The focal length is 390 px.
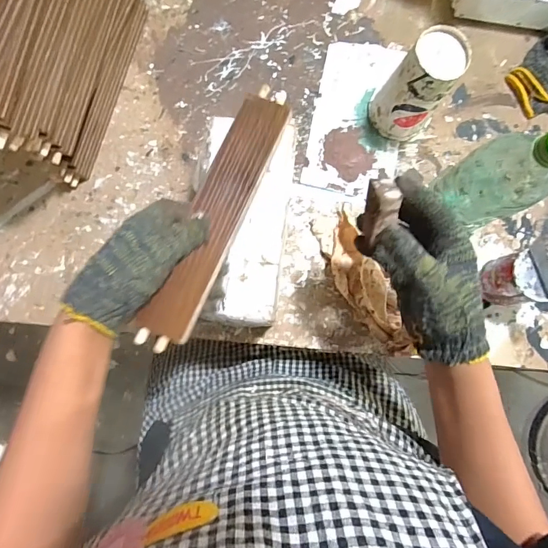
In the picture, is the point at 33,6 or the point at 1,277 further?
the point at 1,277

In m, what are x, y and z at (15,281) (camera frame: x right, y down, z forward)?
(-0.348, 0.010, 0.520)

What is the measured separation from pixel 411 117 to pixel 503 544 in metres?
0.453

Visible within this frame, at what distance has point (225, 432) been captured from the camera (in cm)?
31.8

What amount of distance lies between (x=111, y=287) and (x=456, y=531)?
289mm

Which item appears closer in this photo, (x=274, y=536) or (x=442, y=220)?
(x=274, y=536)

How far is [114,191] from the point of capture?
53.4 centimetres

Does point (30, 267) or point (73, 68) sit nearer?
point (73, 68)

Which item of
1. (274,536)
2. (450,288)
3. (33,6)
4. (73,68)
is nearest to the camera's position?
(274,536)

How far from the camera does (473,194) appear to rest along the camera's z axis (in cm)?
40.9

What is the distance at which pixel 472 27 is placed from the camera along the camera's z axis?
576mm

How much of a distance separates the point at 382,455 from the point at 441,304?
12.8 cm

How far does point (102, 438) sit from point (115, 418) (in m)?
0.077

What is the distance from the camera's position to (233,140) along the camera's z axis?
38.8cm

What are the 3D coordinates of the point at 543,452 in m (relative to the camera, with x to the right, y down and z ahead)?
(0.990, 0.657, 1.423)

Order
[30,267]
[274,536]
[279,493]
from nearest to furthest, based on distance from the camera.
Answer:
1. [274,536]
2. [279,493]
3. [30,267]

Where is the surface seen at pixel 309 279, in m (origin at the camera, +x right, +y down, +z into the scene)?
(0.048, 0.007, 0.523)

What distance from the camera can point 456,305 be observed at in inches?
12.42

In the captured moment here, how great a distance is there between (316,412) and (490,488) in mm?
166

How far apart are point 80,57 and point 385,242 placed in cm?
40.8

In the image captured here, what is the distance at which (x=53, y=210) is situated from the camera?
52.9cm

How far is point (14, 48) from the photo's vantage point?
1.179ft

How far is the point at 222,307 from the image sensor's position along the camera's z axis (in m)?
0.411
